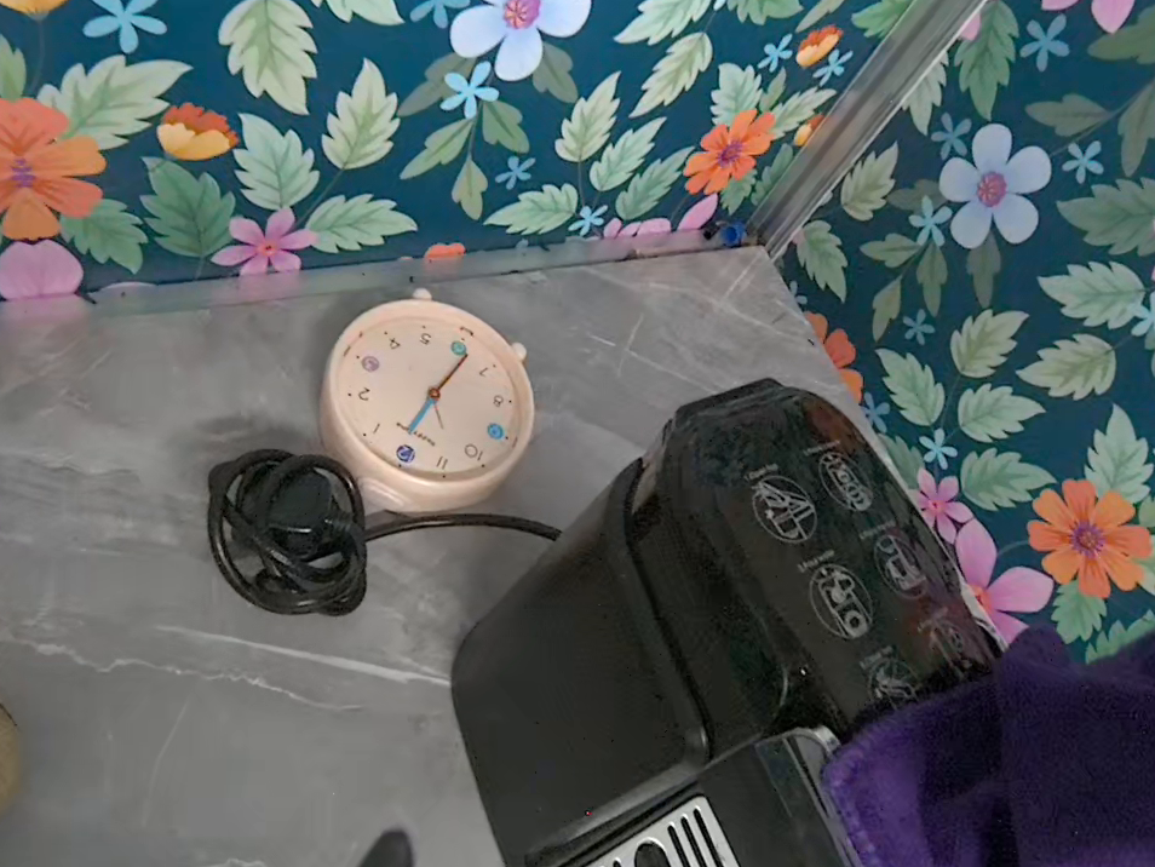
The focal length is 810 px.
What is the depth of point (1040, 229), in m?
0.617
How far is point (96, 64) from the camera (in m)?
0.379
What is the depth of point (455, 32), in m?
0.459
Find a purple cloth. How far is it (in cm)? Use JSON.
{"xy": [1149, 832], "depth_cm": 17.5}
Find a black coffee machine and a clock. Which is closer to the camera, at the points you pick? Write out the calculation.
Black coffee machine: pixel (745, 604), depth: about 26.4 cm
Clock: pixel (423, 388), depth: about 48.9 cm
Comparison: 26.4 < 48.9
Closer: black coffee machine
